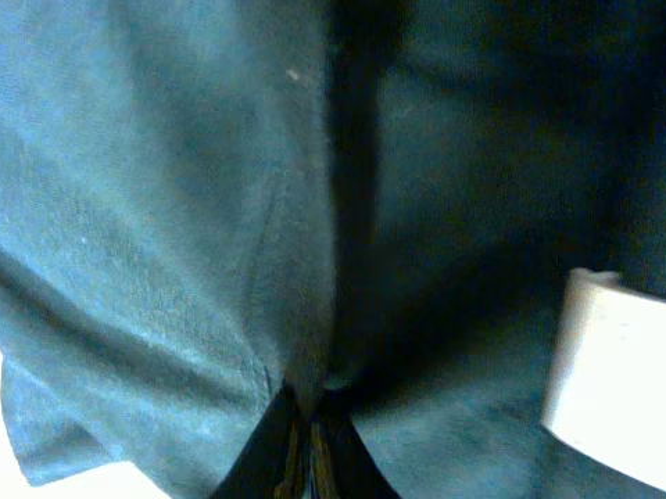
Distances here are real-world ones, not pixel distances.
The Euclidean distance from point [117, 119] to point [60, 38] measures 0.03 m.
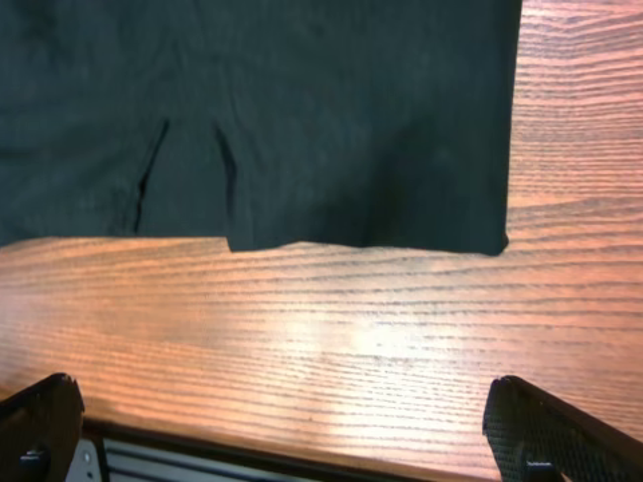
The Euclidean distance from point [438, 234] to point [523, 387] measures 0.18 m.
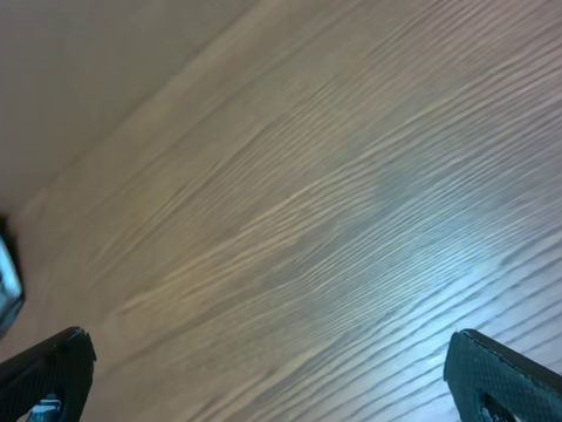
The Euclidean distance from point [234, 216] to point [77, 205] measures 0.38 m.
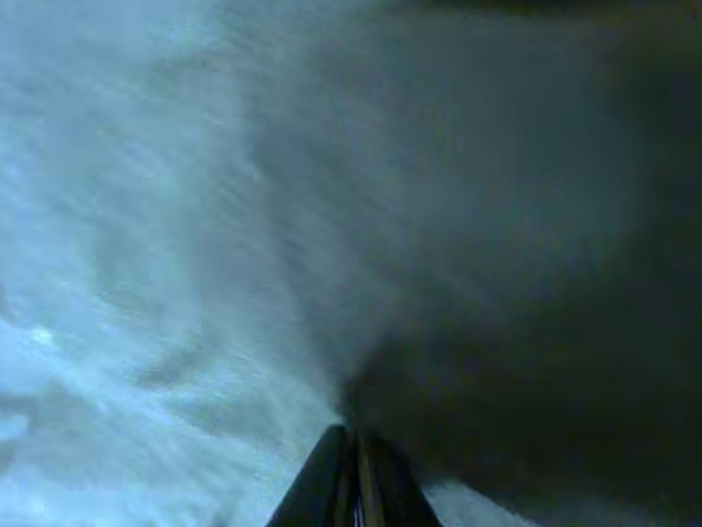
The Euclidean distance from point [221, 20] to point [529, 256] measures 0.05 m.
